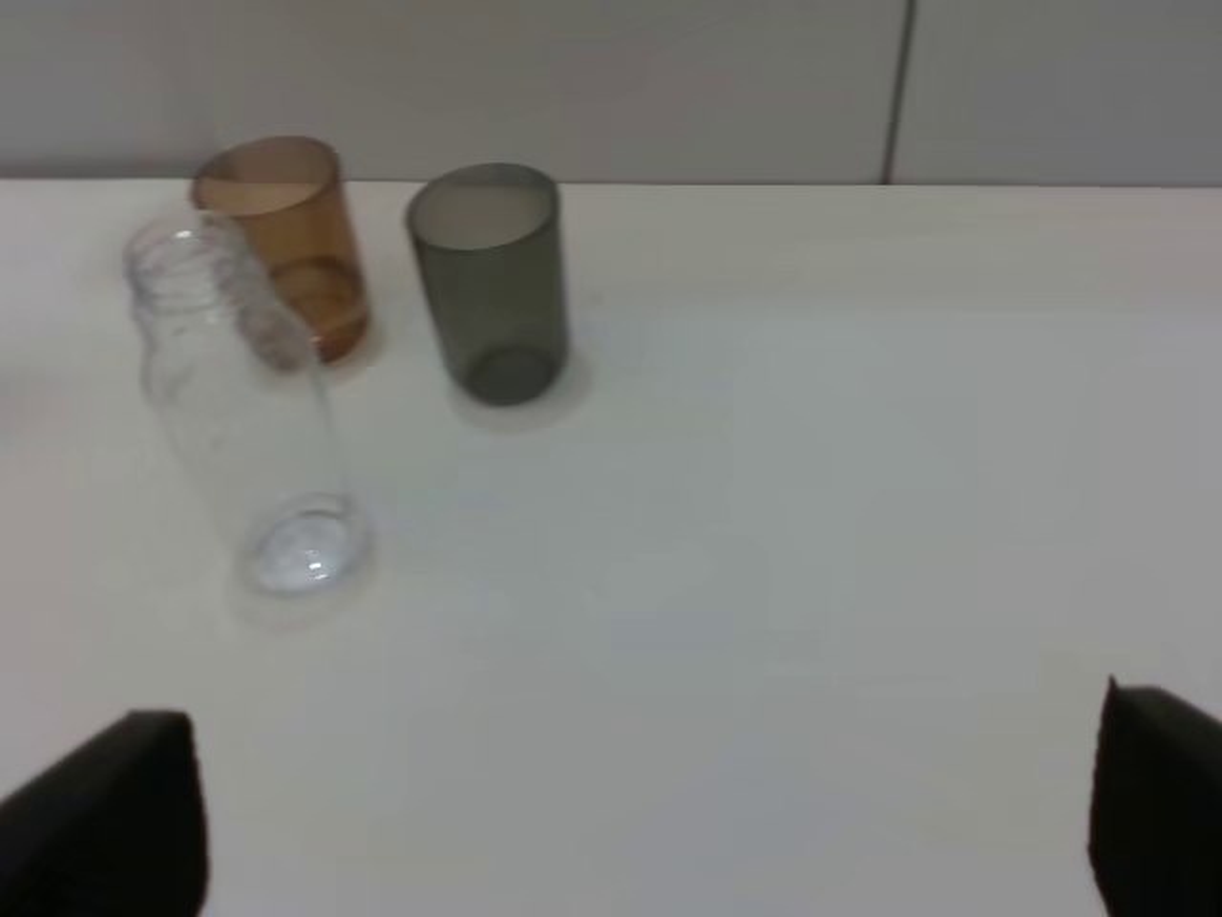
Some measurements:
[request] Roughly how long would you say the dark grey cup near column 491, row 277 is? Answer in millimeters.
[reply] 112 millimeters.
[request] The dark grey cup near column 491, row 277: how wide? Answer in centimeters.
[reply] 6.3 centimeters.
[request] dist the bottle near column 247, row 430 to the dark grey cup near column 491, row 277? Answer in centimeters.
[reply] 13.2 centimeters.
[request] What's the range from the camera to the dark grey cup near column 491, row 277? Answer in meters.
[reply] 0.497 meters.
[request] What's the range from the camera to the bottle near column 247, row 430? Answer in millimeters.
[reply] 415 millimeters.
